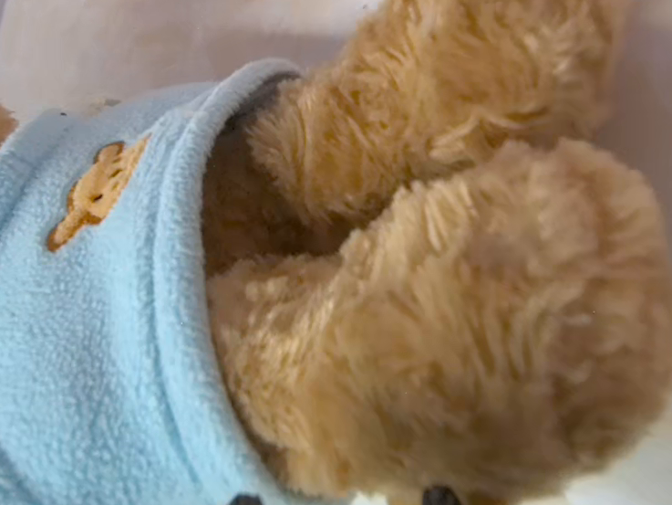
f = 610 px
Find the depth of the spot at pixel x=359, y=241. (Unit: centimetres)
Roughly 12.1 cm
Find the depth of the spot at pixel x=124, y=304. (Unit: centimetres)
Roughly 13.0 cm
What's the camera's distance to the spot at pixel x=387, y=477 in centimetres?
Roughly 11.3 cm
